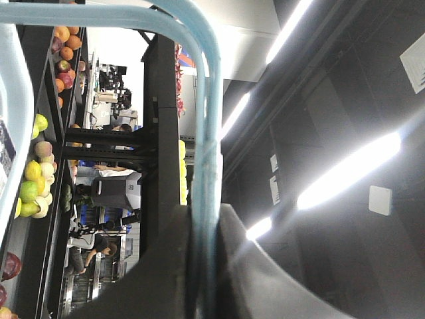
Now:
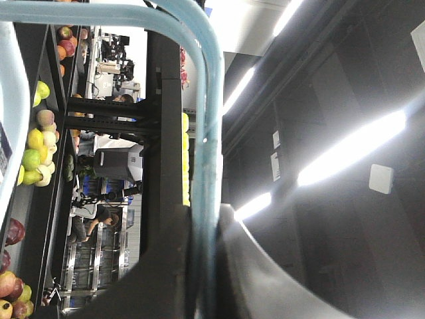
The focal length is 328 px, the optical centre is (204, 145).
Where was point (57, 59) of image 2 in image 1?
[55, 92]
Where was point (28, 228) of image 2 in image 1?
[24, 262]
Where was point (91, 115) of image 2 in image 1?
[89, 145]
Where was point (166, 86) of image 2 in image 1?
[162, 115]
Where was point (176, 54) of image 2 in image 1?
[172, 83]
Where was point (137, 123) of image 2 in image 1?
[135, 152]
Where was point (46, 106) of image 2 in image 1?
[44, 137]
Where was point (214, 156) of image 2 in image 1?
moved
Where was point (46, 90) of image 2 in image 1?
[45, 122]
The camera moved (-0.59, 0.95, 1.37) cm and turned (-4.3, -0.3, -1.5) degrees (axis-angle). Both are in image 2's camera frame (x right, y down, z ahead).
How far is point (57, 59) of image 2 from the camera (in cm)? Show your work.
Match in image 1: (55, 92)
Lens distortion: small
Corrected for the turn = (55, 92) rotated by (4.3, 0.3, 1.5) degrees = (57, 63)
Shift in y = 63 - 59 = 4 px, too small to triangulate
Estimated depth ~ 145.6 cm
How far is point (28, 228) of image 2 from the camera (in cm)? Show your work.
Match in image 1: (24, 262)
Lens distortion: small
Corrected for the turn = (24, 262) rotated by (4.3, 0.3, 1.5) degrees = (28, 230)
Shift in y = 230 - 228 = 2 px, too small to triangulate
Estimated depth ~ 150.0 cm
